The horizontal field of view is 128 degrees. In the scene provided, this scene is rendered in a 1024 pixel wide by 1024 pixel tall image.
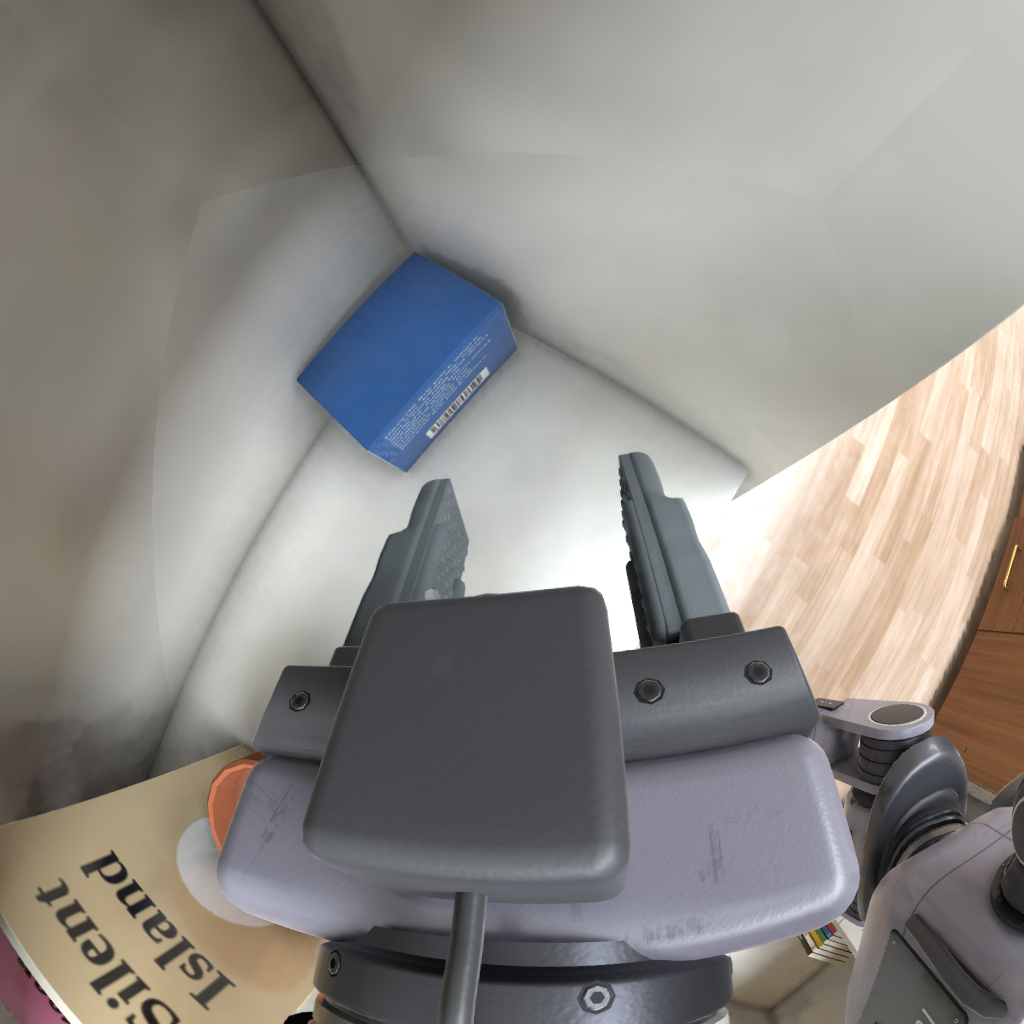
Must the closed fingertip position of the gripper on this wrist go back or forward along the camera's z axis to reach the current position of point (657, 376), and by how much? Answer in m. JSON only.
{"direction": "forward", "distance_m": 0.050}

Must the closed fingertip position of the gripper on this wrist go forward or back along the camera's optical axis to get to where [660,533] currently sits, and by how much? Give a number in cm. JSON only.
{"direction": "back", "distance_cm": 5.0}

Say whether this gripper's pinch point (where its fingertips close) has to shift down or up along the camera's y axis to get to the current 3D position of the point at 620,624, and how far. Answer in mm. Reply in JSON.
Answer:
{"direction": "down", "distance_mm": 63}

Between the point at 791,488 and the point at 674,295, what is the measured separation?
137.2cm

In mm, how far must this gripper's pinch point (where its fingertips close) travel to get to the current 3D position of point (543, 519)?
87

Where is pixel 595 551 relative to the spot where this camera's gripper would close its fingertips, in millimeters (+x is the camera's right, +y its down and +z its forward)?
(34, 25, 79)

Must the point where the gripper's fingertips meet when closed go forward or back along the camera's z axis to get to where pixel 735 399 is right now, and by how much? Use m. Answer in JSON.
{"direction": "forward", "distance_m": 0.019}

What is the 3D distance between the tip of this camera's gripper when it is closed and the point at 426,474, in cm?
11.8

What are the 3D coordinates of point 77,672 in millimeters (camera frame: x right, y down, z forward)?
(-254, 94, 170)

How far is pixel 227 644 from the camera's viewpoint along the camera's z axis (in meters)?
0.27

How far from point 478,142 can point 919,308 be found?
142mm

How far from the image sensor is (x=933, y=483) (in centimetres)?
114.0

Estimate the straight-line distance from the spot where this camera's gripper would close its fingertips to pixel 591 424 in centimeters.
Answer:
10.5

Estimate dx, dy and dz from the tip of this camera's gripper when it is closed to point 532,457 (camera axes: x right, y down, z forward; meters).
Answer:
(0.002, -0.026, 0.092)

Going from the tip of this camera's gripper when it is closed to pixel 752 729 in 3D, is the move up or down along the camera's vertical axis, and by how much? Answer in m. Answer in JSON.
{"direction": "down", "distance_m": 0.035}

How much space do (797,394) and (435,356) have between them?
0.16m

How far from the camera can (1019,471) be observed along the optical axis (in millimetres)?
1044

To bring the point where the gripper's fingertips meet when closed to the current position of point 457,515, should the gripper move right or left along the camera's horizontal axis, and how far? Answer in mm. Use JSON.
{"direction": "left", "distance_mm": 28}

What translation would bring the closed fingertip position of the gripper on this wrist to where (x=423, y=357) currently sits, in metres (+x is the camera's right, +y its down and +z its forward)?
(-0.053, -0.072, 0.057)

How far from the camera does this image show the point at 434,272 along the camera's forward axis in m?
0.22
